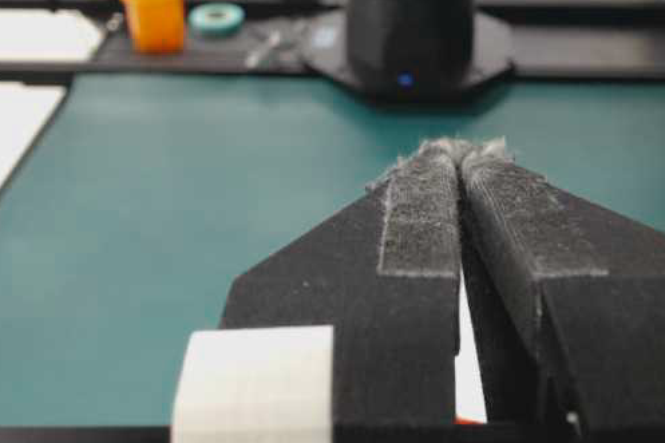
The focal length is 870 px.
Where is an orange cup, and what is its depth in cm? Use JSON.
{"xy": [154, 12], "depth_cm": 85.8}
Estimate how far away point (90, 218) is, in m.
0.63
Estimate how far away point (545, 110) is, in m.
0.79
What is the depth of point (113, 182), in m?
0.67
